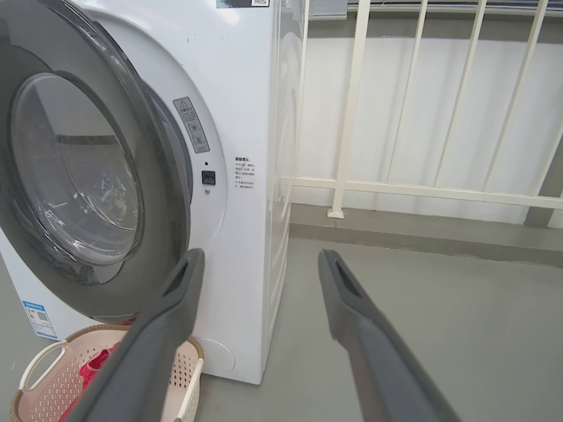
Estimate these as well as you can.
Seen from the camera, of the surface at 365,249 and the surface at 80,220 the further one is the surface at 365,249.
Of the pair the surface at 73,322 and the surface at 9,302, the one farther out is the surface at 9,302.
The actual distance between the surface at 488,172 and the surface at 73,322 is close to 1.55 metres.
